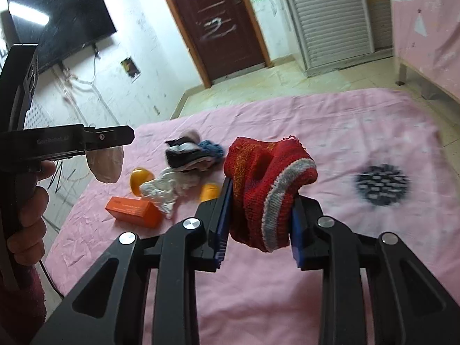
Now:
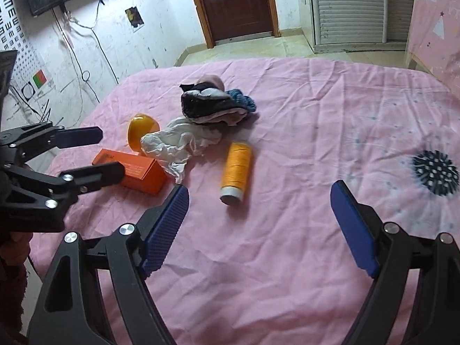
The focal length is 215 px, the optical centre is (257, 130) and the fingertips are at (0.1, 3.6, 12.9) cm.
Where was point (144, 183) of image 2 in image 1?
[145, 219]
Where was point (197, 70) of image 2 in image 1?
[184, 122]
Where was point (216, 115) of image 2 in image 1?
[190, 164]
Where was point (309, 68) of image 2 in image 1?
[271, 108]
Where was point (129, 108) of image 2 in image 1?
[131, 161]
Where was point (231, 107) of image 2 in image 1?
[200, 157]
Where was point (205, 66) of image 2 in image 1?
[189, 119]
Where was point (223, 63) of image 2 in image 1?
[205, 113]
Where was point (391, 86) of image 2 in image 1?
[345, 110]
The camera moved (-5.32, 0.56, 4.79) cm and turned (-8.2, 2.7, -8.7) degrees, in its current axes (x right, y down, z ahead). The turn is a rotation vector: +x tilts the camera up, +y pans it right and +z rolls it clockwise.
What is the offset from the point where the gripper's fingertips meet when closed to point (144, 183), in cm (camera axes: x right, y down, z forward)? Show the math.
Match in image 1: (145, 219)
Lens distortion: too large to triangulate
Estimated depth ~ 15.5 cm
Right of the camera ~ -9.3 cm
Down from the camera ~ 4.3 cm
From the fingertips = (right, down, depth) - fingertips = (-9.3, 4.3, 15.5) - (0.1, 3.6, 12.9) = (-9.4, 0.7, 2.6) cm
Between the fingers? no
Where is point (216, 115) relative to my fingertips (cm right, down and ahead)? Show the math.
Match in image 1: (190, 164)
Lens distortion: too large to triangulate
Estimated depth ~ 18.0 cm
Right of the camera = (x - centre x) * depth / focal length = (216 - 257) * 18.0 / 215 = -3.4 cm
Down from the camera = (y - centre y) * depth / focal length = (115 - 130) * 18.0 / 215 = -1.3 cm
From the fingertips = (right, down, depth) - fingertips = (-3.4, -1.3, 18.0) - (0.1, 3.6, 12.9) = (-3.5, -4.9, 5.1) cm
Between the fingers? no
